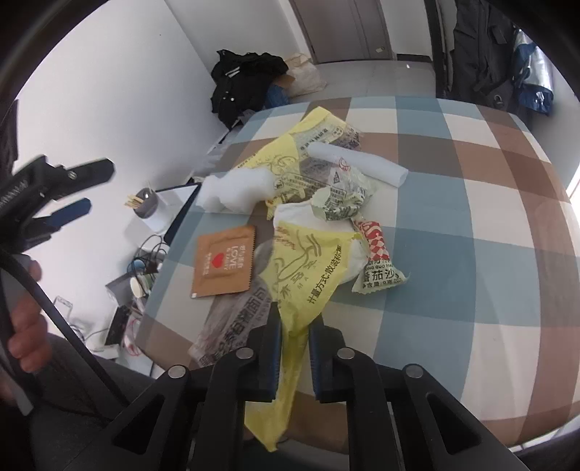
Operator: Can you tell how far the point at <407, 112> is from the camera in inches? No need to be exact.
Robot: 8
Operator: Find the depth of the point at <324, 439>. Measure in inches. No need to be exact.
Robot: 4
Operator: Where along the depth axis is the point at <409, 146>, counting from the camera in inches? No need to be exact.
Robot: 7
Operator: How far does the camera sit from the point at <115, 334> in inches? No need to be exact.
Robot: 28
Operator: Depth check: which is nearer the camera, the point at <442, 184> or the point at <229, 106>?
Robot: point at <442, 184>
